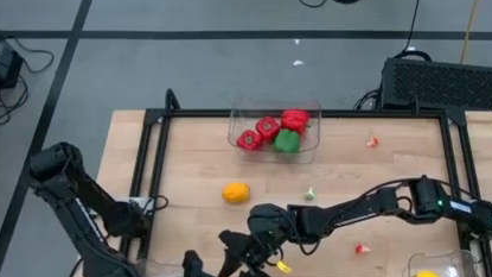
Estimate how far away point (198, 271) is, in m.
0.717
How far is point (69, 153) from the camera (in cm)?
70.0
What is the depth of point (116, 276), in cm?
63.1
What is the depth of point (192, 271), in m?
0.717
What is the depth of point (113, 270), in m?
0.633
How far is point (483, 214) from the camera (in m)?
0.882
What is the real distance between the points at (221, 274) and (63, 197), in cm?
34.8
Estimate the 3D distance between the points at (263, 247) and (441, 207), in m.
0.372
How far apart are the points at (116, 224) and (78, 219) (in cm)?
25.2
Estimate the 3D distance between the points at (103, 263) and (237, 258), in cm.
29.2
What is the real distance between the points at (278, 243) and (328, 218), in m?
0.126
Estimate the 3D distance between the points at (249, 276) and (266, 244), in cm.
7.4
